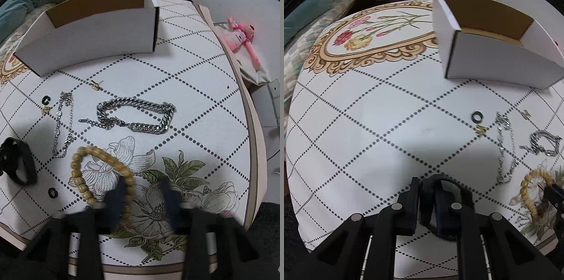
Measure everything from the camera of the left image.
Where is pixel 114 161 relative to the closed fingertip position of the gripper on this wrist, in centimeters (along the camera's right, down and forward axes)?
(-2.9, -2.2, 0.1)

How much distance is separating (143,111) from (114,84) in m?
0.05

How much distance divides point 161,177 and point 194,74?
128 millimetres

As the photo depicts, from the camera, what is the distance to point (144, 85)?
0.14 metres

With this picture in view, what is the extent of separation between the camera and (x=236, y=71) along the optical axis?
0.16 meters

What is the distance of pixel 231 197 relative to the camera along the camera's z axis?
0.395ft

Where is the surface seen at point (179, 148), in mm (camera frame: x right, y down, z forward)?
(39, 9, 129)

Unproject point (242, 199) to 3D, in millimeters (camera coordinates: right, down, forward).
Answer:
(130, 74, 119)

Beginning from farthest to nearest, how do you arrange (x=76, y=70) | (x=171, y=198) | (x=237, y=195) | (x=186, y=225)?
(x=76, y=70) → (x=237, y=195) → (x=171, y=198) → (x=186, y=225)

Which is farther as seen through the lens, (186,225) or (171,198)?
(171,198)

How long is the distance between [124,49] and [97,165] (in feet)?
0.47

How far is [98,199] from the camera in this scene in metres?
0.12

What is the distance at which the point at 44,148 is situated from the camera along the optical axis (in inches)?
5.22

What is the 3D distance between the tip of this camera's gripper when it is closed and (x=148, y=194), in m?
0.01

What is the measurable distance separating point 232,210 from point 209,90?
0.15 m

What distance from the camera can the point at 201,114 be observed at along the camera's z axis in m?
0.13

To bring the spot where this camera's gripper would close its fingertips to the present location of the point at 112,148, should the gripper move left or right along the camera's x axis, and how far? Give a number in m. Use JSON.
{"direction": "left", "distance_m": 0.031}

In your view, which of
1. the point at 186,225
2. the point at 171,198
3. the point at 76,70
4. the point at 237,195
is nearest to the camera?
the point at 186,225

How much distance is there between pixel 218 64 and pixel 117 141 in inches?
6.71

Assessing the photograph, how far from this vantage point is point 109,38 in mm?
119

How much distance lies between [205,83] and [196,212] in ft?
0.46

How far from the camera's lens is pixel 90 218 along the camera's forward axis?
6.8 cm

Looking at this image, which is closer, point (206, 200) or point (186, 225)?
point (186, 225)

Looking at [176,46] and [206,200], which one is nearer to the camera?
[206,200]

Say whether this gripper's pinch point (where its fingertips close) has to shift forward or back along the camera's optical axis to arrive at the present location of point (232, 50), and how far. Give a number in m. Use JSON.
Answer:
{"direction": "forward", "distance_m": 0.294}

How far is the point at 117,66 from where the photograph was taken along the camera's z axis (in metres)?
0.14

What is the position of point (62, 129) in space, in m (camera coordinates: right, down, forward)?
(-0.089, -0.013, 0.135)
